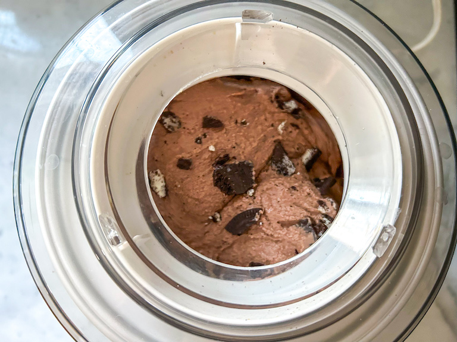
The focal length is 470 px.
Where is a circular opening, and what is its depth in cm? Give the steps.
Pixel: (244, 170)
Edge pixels: (162, 114), (328, 227)
Apparent size = √((328 - 162)² + (227 - 114)²) = 201 px
True size ≈ 9.9 cm
Depth = focal length × true size / apparent size = 470 × 9.9 / 201 = 23.1 cm
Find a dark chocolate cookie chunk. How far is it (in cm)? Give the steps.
Pixel: (234, 177)
Edge pixels: (213, 180), (253, 174)
Apparent size = √((253 - 213)² + (180 - 174)²) = 40 px
True size ≈ 2.0 cm
Depth = focal length × true size / apparent size = 470 × 2.0 / 40 = 23.5 cm
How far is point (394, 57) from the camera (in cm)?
20.3
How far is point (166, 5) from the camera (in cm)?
20.4
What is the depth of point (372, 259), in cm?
19.8
